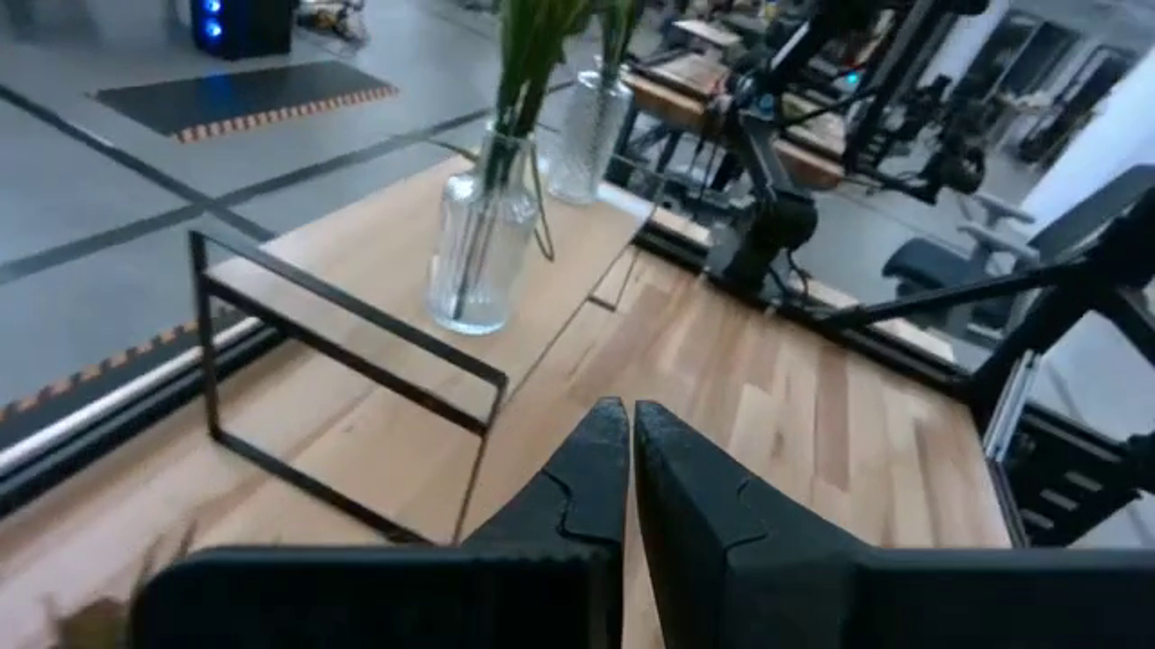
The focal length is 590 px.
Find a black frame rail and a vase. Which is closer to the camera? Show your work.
Black frame rail: at (210, 289), depth: about 33.9 cm
Vase: at (600, 98), depth: about 53.5 cm
Depths: 33.9 < 53.5
Closer: black frame rail
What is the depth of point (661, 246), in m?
0.894
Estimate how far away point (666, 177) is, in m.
2.743
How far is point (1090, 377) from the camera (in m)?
3.219
